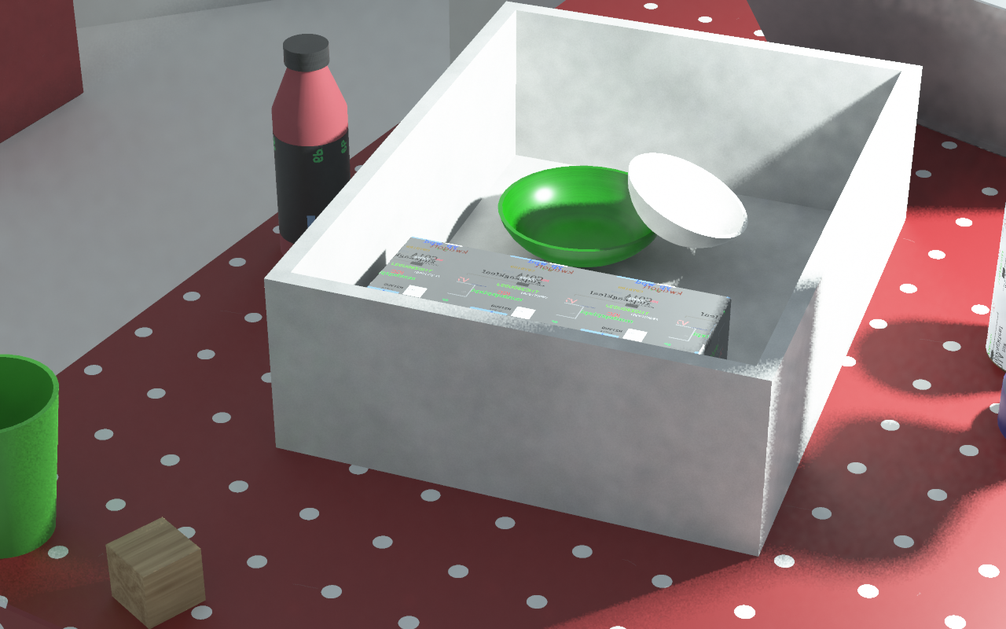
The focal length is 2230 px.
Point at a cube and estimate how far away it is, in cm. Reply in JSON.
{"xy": [156, 572], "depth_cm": 119.2}
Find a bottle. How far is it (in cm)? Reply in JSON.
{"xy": [308, 137], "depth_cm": 147.0}
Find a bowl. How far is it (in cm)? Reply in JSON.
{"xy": [574, 216], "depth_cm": 156.3}
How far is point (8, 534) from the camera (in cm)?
124.8
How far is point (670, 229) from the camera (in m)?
1.457
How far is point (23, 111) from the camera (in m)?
3.509
